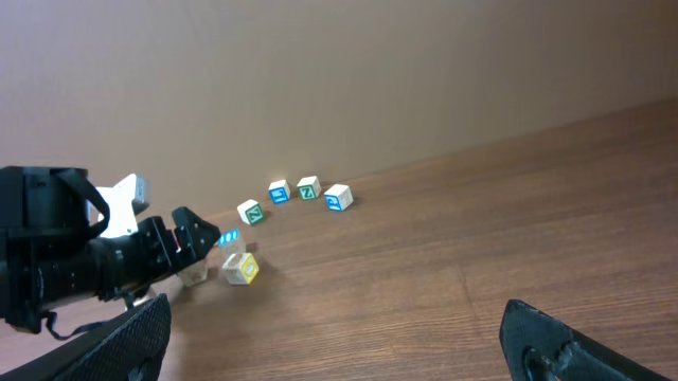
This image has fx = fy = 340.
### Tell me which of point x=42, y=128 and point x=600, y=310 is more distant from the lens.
point x=42, y=128

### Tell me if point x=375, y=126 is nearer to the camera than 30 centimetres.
no

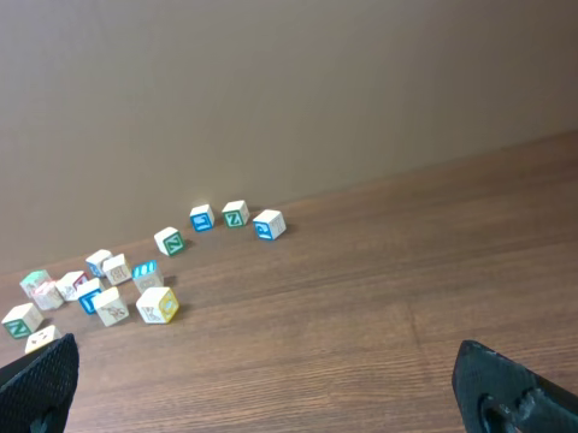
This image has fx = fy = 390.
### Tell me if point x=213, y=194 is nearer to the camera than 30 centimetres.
no

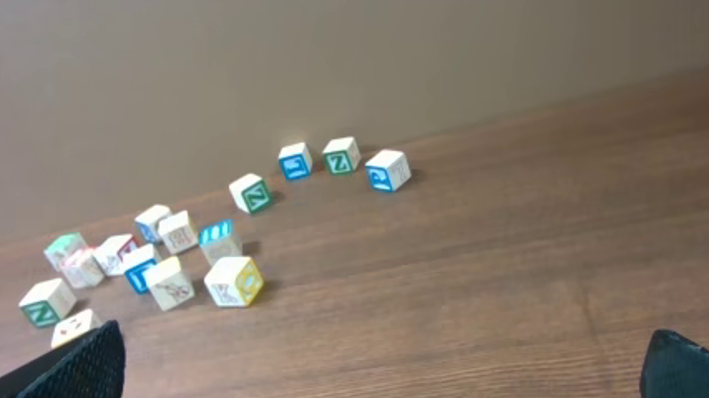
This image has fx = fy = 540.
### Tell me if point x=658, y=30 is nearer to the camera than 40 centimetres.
no

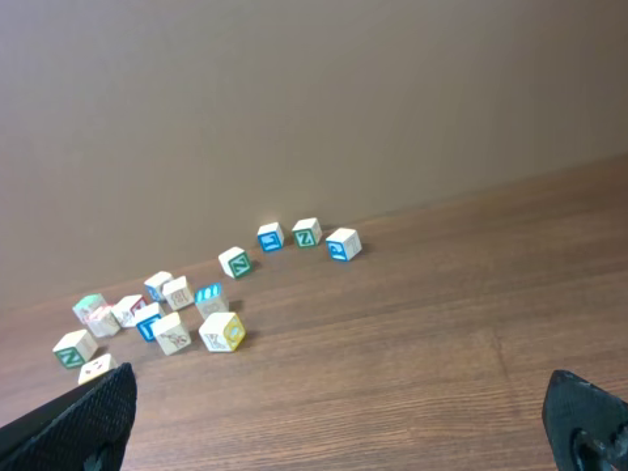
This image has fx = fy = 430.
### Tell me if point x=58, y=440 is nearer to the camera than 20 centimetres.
yes

